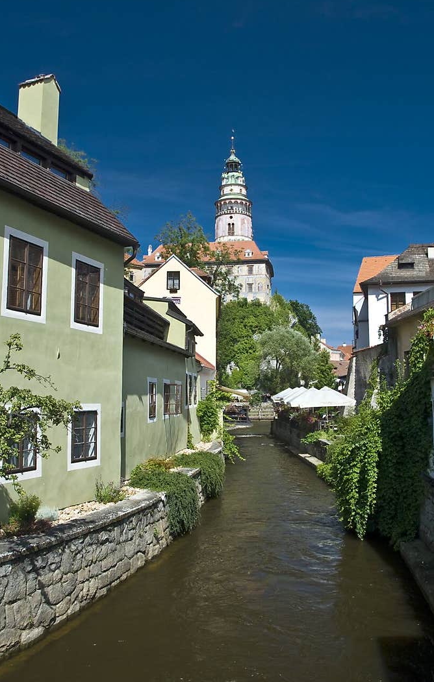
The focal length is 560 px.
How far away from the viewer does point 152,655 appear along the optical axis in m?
8.23

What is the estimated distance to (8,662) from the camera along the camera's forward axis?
7.63m

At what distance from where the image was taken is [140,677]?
7571 mm

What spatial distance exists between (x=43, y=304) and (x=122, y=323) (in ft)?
9.70

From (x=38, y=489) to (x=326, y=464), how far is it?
1425cm

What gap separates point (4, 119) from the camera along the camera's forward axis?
12.3m

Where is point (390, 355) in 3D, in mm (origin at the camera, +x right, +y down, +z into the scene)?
(8277, 687, 26552)

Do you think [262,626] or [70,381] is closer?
[262,626]

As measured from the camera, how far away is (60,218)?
37.4 feet

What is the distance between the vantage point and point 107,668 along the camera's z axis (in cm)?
778

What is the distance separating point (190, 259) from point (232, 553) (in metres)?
40.1

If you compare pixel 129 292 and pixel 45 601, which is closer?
pixel 45 601

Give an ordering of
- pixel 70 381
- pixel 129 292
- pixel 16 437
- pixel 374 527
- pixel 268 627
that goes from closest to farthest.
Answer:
1. pixel 16 437
2. pixel 268 627
3. pixel 70 381
4. pixel 374 527
5. pixel 129 292

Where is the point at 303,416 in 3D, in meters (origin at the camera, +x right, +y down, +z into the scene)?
(5.39, 4.74, 34.57)

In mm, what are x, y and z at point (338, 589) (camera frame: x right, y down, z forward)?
(2422, 4978, 11077)

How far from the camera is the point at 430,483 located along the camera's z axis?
12.3 m

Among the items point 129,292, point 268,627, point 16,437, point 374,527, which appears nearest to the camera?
point 16,437

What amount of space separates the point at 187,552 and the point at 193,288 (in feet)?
73.7

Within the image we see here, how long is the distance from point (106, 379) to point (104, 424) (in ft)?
3.34

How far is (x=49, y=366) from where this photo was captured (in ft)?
35.4

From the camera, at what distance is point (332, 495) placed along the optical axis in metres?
21.2

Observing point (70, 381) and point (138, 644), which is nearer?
point (138, 644)

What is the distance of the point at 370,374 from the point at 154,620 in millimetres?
20567
